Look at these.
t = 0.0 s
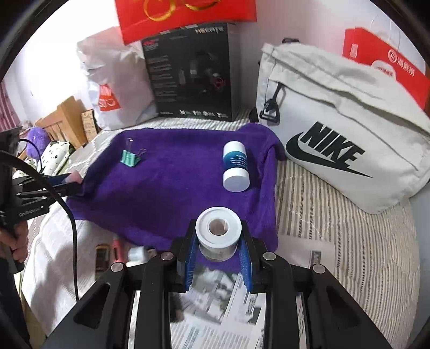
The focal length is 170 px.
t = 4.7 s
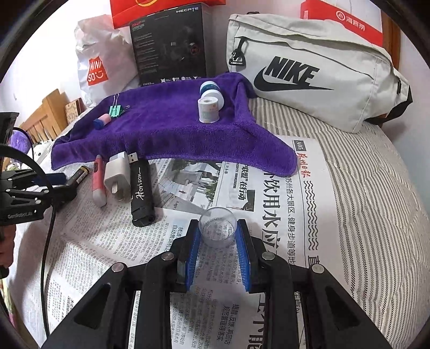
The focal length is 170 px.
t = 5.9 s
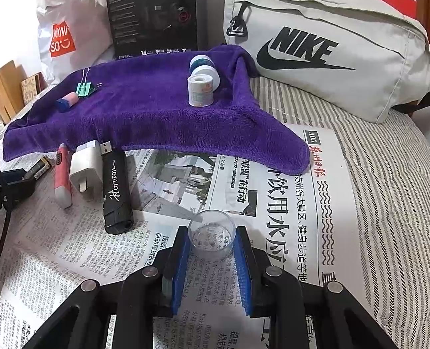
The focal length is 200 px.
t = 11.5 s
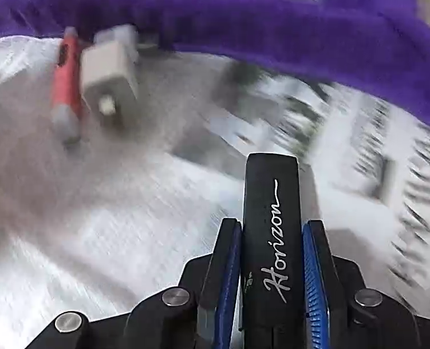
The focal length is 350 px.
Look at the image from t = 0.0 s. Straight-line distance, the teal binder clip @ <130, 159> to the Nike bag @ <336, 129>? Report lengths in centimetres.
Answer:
My estimate is 34.8cm.
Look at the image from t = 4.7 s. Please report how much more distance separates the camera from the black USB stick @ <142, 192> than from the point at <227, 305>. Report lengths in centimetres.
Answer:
Something like 5.5cm.
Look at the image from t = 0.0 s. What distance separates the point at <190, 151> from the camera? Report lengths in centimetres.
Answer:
The point at <190, 151> sits about 29.9cm away.
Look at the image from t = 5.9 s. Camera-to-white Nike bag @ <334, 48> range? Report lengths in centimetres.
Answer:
Depth: 19.7cm.
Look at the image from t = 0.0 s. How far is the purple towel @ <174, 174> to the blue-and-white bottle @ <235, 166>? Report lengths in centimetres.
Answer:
Roughly 10.6cm.
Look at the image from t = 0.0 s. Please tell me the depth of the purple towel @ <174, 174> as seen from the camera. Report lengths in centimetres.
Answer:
26.6cm.
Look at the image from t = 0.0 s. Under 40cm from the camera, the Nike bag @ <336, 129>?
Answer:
yes
